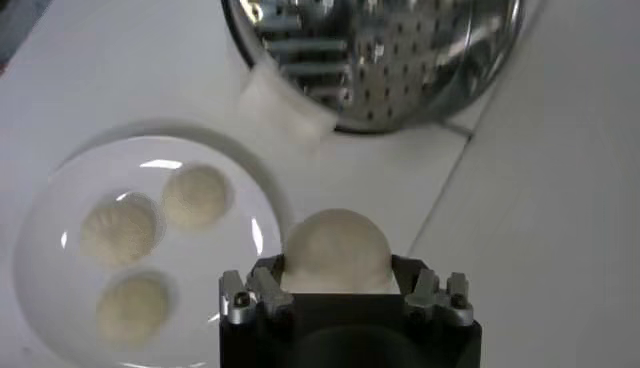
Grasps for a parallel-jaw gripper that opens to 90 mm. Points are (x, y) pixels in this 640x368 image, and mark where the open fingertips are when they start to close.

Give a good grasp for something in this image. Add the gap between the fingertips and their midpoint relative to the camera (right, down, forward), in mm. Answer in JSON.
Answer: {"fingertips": [[83, 214], [147, 256]], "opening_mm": 90, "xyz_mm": [-262, 64, 410]}

